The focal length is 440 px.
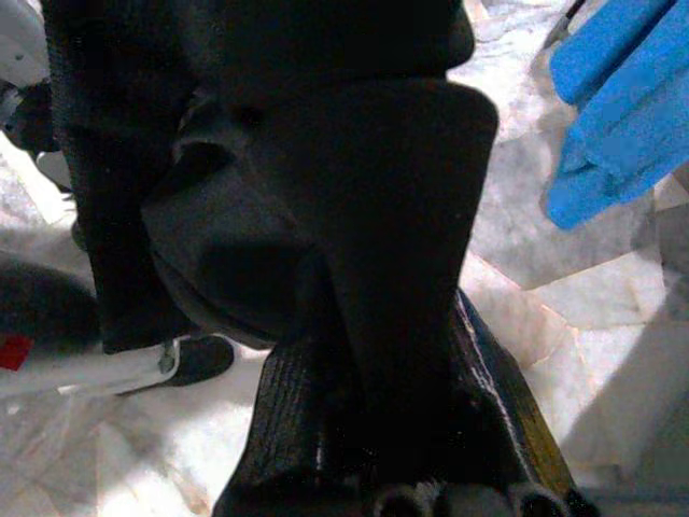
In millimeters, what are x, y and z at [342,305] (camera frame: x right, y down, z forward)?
(0, 7, 60)

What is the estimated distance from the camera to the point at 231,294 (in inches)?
4.84

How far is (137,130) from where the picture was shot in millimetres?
126

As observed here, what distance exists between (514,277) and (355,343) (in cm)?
78.0

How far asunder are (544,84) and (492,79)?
0.372ft

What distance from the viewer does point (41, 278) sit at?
246 mm

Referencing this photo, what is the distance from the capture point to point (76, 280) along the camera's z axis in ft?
0.905

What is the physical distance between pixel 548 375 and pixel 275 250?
0.763m

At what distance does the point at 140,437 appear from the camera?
0.635m

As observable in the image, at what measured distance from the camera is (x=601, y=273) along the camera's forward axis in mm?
804

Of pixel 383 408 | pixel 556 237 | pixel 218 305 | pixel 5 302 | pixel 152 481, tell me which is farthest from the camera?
pixel 556 237

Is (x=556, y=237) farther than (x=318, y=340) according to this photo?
Yes

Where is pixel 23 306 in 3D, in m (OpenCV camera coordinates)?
(-0.167, 0.026, 0.224)

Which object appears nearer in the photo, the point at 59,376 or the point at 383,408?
the point at 383,408

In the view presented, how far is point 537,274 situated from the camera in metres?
0.787

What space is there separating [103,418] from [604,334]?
0.838m

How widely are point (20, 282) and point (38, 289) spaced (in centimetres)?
1.0

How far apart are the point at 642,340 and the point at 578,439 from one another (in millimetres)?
219

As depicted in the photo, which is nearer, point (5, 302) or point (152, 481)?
point (5, 302)

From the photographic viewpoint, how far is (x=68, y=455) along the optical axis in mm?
621

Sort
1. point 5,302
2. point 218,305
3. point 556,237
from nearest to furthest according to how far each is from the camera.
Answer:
point 218,305
point 5,302
point 556,237

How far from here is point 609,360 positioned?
2.509 feet

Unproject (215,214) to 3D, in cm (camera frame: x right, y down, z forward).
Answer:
(-3.5, -1.1, 11.7)
